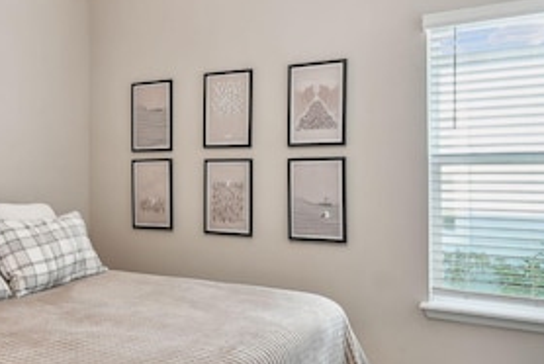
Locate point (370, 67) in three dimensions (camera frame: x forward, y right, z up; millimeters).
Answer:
(3204, 508, 624)

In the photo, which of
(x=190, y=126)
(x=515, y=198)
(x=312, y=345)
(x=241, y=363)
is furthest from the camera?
(x=190, y=126)

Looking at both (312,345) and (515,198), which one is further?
(515,198)

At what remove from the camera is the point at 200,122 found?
3.62m

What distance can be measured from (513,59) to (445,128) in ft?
1.43

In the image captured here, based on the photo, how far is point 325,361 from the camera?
7.27 ft

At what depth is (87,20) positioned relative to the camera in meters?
3.96

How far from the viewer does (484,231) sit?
307 cm

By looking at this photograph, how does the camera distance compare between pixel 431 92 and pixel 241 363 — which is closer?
pixel 241 363

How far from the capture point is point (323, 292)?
10.9 feet

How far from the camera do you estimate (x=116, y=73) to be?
3891 millimetres

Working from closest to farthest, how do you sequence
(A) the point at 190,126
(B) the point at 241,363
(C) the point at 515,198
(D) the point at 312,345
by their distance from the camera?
(B) the point at 241,363 → (D) the point at 312,345 → (C) the point at 515,198 → (A) the point at 190,126

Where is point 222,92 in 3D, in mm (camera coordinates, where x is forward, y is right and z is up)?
(3545, -330, 564)

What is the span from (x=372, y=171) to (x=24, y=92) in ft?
7.17

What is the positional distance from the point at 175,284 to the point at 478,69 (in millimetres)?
1844

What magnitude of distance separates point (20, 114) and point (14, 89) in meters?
0.17

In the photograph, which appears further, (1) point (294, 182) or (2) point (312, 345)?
(1) point (294, 182)

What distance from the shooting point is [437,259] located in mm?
3146

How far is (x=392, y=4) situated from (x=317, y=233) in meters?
1.31

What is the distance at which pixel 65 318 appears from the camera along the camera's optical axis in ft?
6.81

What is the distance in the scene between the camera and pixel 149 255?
3798 mm

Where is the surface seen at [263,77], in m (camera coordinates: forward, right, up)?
(3.45, -0.07, 0.64)

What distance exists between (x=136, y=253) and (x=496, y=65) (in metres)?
2.44
